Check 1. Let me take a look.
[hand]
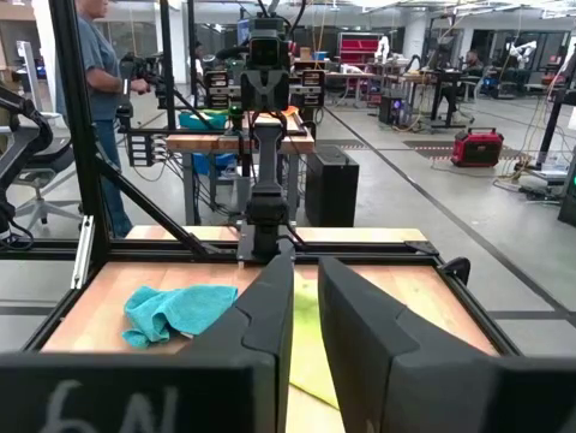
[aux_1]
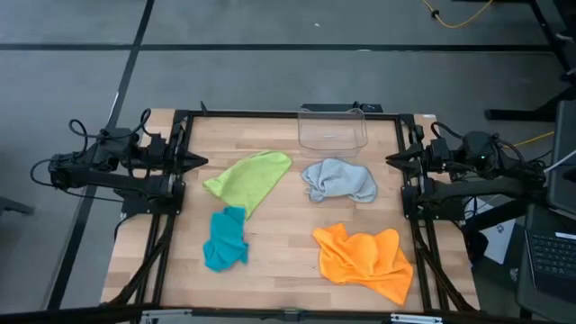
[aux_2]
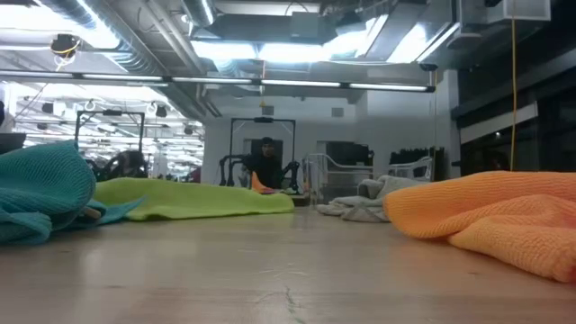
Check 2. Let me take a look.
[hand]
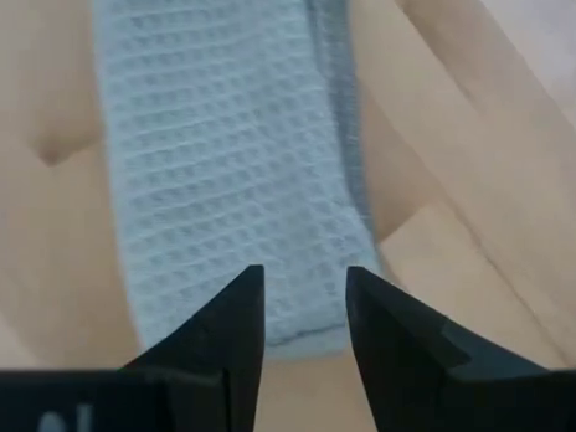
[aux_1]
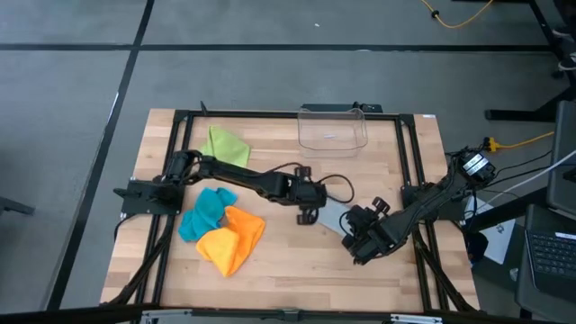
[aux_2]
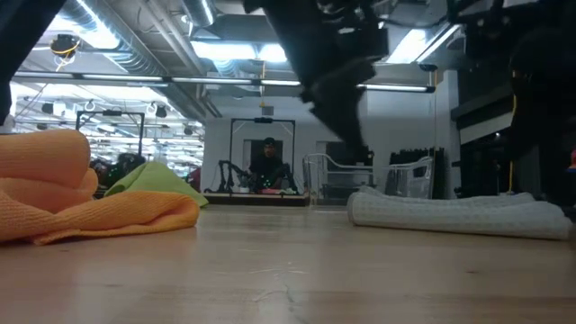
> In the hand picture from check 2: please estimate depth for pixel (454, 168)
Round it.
Estimated at 0.2 m.
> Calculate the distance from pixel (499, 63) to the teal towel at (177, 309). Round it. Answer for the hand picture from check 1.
Best guess: 6.1 m.
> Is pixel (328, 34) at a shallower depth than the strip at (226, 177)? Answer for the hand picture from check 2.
no
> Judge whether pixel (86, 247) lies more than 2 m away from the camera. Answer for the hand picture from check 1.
no
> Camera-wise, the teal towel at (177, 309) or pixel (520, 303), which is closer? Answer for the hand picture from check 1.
The teal towel at (177, 309), it seems.
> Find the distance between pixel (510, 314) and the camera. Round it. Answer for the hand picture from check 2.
The camera is 0.2 m from pixel (510, 314).
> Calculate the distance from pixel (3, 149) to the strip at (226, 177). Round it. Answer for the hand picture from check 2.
Just about 0.1 m.
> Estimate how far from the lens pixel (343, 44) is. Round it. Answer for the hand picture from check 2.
It's about 0.2 m away.
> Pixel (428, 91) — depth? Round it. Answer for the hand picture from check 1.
Its depth is about 5.6 m.
